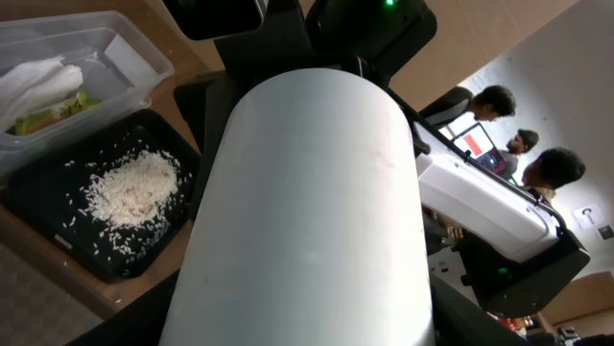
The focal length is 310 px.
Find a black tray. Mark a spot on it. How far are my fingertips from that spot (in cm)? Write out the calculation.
Where the fingertips would meet: pixel (306, 284), depth ≈ 9.5 cm
Black tray: pixel (41, 183), depth ≈ 39.9 cm
Ahead = object depth − fingertip depth = 39.9 − 9.5 = 30.4 cm
Right of the fingertips ≈ -34.5 cm
Down from the fingertips ≈ -2.1 cm
Distance = √(ahead² + right² + down²) = √(30.4² + (-34.5)² + (-2.1)²) = 46.0 cm
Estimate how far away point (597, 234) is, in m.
3.288
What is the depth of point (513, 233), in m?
0.294
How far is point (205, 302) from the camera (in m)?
0.063
